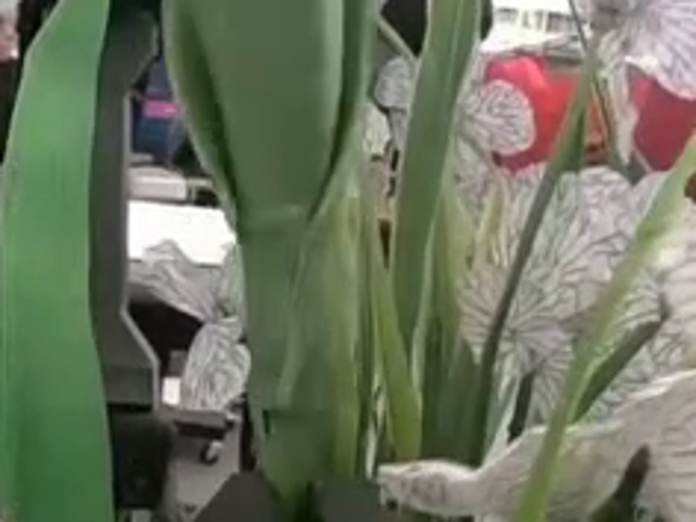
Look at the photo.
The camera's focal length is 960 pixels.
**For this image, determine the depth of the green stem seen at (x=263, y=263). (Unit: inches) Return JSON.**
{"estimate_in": 4.5}

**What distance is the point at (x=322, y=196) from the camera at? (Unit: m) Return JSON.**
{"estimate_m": 0.114}

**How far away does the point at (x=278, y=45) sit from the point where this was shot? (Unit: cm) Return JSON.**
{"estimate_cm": 11.0}

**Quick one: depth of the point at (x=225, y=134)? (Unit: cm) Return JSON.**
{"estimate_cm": 11.2}

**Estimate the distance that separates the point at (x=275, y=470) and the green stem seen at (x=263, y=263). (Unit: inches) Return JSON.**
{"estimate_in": 1.0}

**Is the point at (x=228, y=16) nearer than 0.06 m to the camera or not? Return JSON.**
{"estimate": false}

